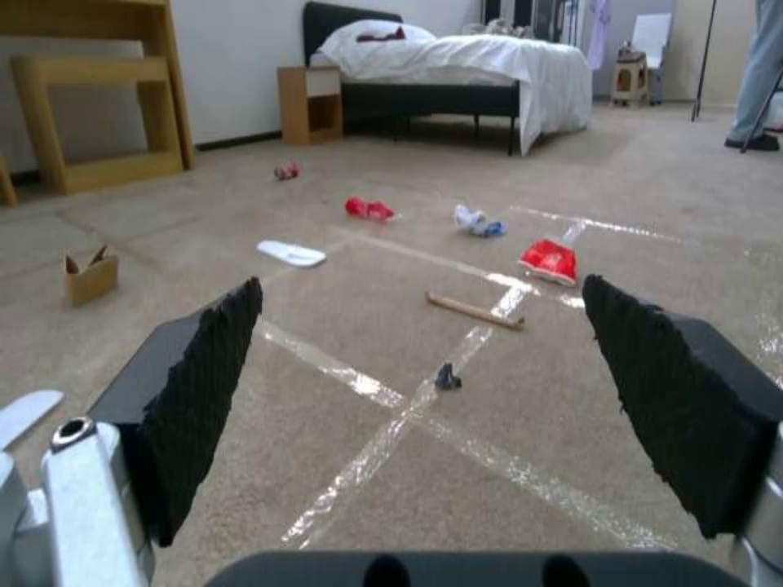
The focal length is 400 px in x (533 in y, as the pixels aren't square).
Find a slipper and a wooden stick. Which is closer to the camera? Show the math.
Slipper: at (294, 255), depth ≈ 127.0 cm
Wooden stick: at (477, 312), depth ≈ 96.0 cm
Compare the depths: 96.0 < 127.0
Closer to the camera: wooden stick
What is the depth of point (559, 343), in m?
0.86
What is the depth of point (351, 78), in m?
3.29
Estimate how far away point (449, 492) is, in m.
0.57
